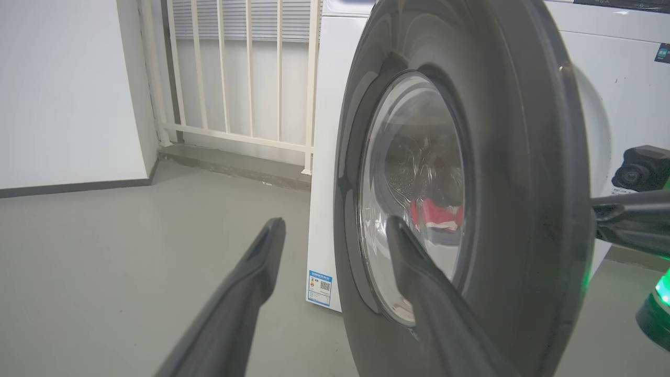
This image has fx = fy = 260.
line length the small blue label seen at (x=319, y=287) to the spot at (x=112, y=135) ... 134 cm
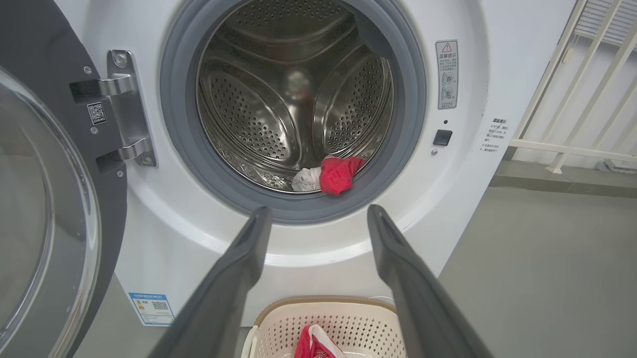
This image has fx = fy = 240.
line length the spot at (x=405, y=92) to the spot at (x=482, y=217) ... 95 cm
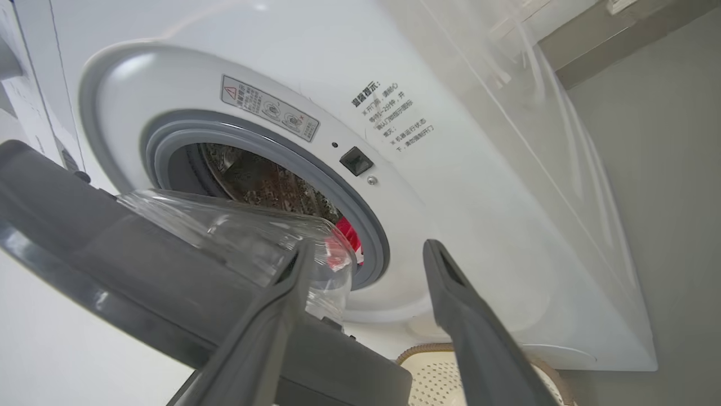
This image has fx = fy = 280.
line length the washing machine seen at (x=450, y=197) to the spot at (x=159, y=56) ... 24 cm
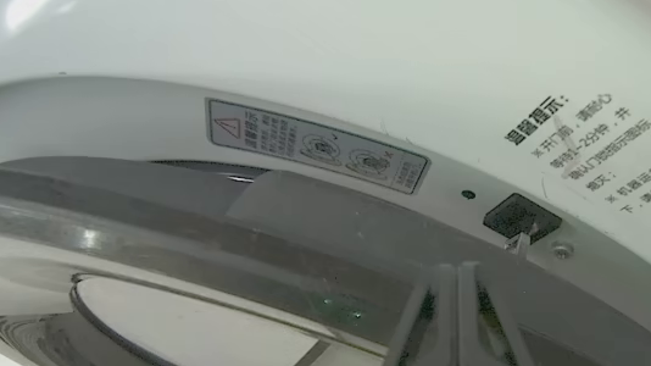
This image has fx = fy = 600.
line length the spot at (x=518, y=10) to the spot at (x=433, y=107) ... 4 cm
